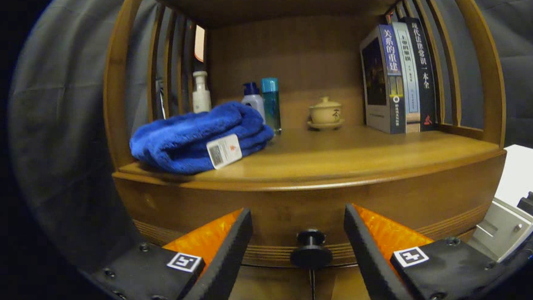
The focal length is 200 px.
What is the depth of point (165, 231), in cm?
19.8
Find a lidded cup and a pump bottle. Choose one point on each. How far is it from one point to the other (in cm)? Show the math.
Lidded cup: at (325, 113), depth ~ 45.2 cm
Pump bottle: at (200, 91), depth ~ 44.6 cm
Difference across the image ~ 31.0 cm
Depth difference = 45.2 - 44.6 = 0.6 cm
Straight-line distance = sqrt(difference across the image**2 + depth difference**2) = sqrt(31.0**2 + 0.6**2) = 31.0 cm
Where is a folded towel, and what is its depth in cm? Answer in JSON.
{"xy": [199, 139], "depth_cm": 20.7}
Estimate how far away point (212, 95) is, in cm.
56.8
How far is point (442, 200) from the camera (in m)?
0.174
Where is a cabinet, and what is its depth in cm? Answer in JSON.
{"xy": [303, 203], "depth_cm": 17.8}
